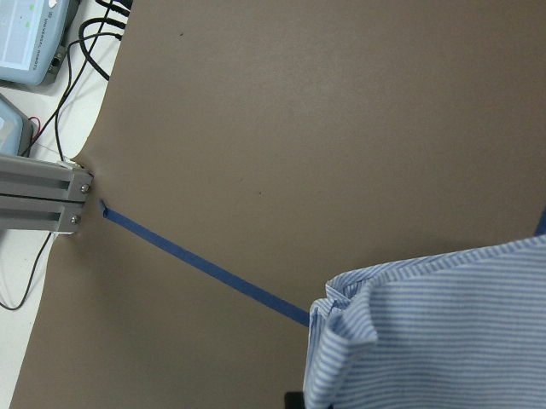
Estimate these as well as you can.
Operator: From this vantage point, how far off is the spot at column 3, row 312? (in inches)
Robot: 25.3 in
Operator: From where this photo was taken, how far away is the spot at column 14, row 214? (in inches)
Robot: 13.7 in
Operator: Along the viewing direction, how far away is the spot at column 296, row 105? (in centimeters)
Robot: 30.3 cm
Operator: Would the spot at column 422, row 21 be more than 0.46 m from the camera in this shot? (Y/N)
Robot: N
